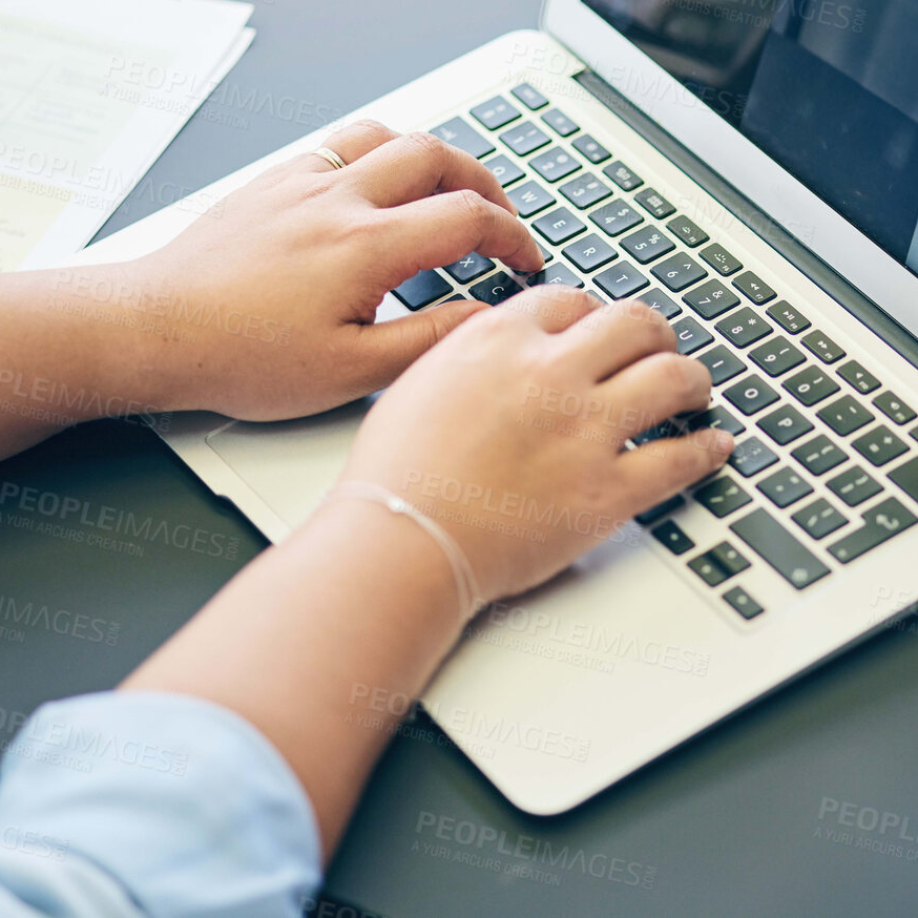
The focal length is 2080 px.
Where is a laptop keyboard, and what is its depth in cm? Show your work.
Location: (749, 346)
Opposite edges: (471, 111), (885, 542)
Size in pixels = √((885 - 471)² + (542 - 111)²) = 598 px
Physical size ≈ 22.7 cm
Distance from the camera = focal length · physical size / size in pixels = 2080 · 22.7 / 598 = 79.0 cm
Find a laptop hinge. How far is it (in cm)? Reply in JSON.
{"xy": [809, 262], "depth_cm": 84.4}
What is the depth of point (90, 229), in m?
0.86
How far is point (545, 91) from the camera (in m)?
0.91
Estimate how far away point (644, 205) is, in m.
0.86
